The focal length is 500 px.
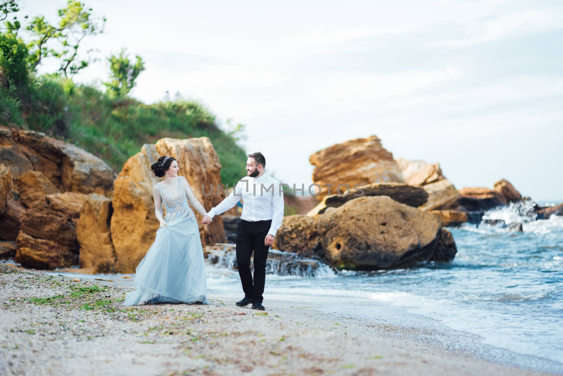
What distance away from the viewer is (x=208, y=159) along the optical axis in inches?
578

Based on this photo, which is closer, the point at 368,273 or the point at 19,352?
the point at 19,352

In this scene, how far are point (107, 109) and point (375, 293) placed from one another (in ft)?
84.0

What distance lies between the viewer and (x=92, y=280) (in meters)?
9.28

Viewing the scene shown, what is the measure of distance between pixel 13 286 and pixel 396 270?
9062 millimetres

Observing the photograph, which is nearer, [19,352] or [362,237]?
[19,352]

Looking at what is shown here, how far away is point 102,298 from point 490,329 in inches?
202

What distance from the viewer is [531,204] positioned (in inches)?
1309

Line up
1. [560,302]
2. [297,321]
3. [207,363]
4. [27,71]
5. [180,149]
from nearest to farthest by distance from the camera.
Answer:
[207,363]
[297,321]
[560,302]
[180,149]
[27,71]

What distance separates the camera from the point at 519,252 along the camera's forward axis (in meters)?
17.6

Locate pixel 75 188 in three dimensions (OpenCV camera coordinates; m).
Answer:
(-6.27, 0.02, 15.25)

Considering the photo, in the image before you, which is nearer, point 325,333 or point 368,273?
point 325,333

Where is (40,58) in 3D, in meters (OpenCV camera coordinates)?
(-11.65, -6.27, 24.23)

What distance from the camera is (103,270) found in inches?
451

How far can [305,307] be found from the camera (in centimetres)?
789

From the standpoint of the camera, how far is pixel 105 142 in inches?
891

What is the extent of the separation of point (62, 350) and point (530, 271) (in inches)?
451

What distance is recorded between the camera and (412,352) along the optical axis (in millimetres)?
4438

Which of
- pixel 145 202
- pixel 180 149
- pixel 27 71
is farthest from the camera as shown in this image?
pixel 27 71

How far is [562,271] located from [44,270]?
11.9m

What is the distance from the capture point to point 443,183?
32531 millimetres

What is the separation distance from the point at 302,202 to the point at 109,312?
95.6 feet

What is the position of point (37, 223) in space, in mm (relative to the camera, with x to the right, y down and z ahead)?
(-5616, 823, 11547)
